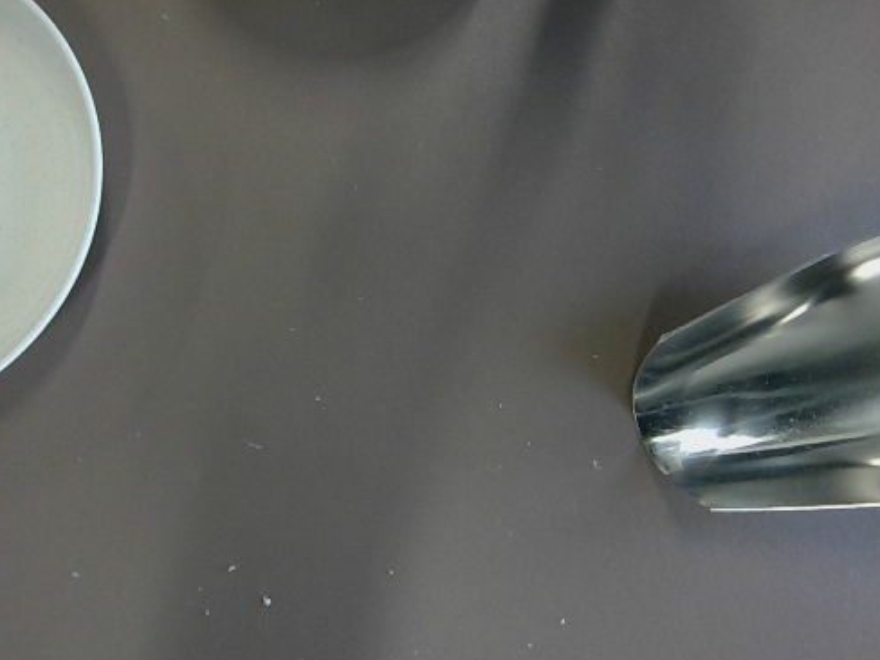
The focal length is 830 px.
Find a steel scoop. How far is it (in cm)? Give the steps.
Location: (808, 395)
Edges: (795, 271), (806, 507)
Apparent size = sqrt((806 - 795)**2 + (507 - 271)**2) = 236 px
Actual size ~ 9.2 cm
Depth = focal length * actual size / apparent size = 830 * 9.2 / 236 = 32.4 cm
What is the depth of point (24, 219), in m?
0.356
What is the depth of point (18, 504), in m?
0.346
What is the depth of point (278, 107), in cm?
35.8
